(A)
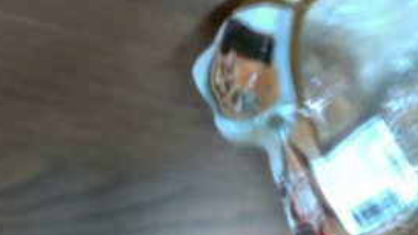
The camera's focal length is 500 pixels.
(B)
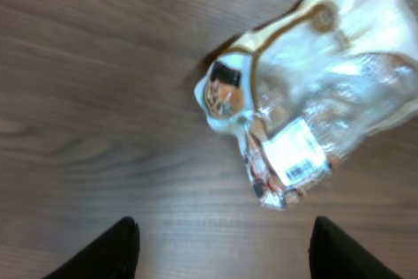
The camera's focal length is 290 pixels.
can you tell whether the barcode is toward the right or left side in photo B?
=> right
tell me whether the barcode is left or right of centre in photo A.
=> right
